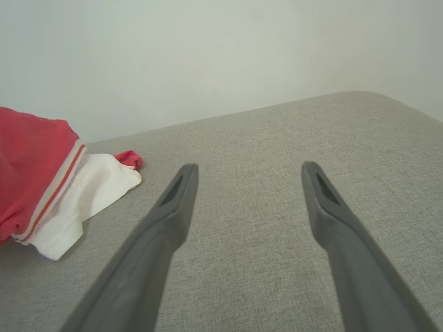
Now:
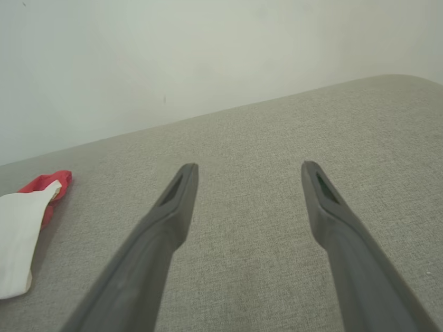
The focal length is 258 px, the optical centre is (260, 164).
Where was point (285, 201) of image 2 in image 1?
[247, 211]
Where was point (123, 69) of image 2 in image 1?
[96, 76]
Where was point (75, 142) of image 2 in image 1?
hidden
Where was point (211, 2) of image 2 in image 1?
[186, 15]
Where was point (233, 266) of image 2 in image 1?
[192, 275]
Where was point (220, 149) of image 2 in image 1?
[188, 159]
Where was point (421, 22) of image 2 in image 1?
[385, 43]
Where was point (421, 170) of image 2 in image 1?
[373, 182]
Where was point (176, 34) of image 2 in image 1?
[150, 44]
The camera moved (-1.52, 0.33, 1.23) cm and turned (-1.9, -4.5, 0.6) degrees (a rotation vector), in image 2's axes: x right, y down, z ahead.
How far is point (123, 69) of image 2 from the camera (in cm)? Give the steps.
Same point in image 1: (96, 76)
Lens distortion: small
With the camera's turn undone = (96, 76) rotated by (1.9, 4.5, -0.6) degrees = (121, 72)
Parallax in y = 72 - 69 = 3 px, too small to triangulate
Depth by eye ≈ 53.2 cm
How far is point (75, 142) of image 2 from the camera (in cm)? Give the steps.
Same point in image 1: hidden, so can't triangulate
Depth by eye ≈ 59.9 cm
